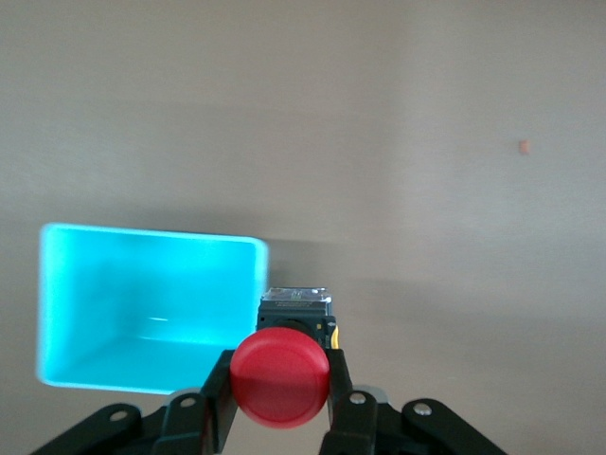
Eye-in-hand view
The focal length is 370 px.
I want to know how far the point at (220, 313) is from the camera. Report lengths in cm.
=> 30.5 cm
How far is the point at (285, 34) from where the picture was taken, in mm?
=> 291 mm
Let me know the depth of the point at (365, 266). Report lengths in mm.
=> 301 mm
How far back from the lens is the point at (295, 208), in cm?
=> 30.0 cm
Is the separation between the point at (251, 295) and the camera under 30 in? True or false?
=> true
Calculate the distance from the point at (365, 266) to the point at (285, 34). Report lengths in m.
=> 0.198 m
